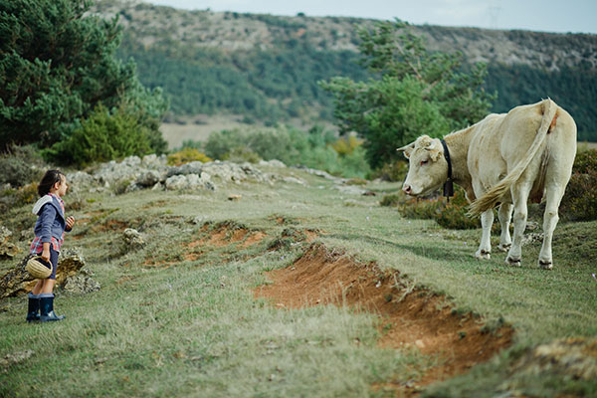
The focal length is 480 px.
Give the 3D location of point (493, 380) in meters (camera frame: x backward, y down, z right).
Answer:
(-3.15, 1.18, 1.27)

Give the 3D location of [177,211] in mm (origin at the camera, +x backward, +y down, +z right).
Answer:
(-15695, 404, -3928)

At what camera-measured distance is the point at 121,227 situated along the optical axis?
15.4m

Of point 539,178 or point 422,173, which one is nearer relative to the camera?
point 539,178

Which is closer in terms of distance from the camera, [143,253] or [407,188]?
[407,188]

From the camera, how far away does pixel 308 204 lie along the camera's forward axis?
62.2 feet

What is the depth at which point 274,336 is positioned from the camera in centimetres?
497

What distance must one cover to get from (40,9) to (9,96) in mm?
5531

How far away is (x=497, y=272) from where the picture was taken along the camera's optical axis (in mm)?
7074

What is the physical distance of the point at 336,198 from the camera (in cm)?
2223

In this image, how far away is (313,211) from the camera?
1539cm

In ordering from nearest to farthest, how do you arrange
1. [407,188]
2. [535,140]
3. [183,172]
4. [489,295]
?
1. [489,295]
2. [535,140]
3. [407,188]
4. [183,172]

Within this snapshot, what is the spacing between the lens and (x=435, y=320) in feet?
15.8

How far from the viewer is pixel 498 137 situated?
7.89 metres

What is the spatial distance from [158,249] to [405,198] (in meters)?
10.3

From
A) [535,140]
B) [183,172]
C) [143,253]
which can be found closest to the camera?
[535,140]

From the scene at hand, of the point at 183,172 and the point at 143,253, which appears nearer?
the point at 143,253

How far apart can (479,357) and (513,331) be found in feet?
1.26

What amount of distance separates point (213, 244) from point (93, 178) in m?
13.1

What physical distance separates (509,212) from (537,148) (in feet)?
6.06

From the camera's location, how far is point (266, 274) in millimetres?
8227

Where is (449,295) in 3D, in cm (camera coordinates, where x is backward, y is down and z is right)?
(-507, 101, 158)

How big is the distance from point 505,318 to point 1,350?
626cm
